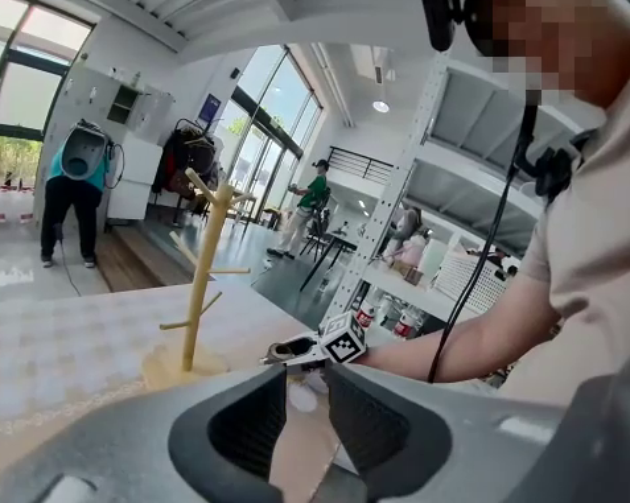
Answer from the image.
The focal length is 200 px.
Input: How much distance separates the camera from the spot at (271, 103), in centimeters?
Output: Approx. 434.2 centimeters.
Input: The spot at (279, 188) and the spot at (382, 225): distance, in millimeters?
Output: Approx. 5845 millimeters.
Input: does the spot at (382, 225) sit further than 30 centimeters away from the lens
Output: Yep.
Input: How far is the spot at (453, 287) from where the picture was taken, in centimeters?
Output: Approx. 81.2 centimeters.
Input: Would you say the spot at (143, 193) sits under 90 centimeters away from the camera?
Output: Nope.
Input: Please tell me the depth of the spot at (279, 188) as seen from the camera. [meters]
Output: Approx. 5.981 meters.
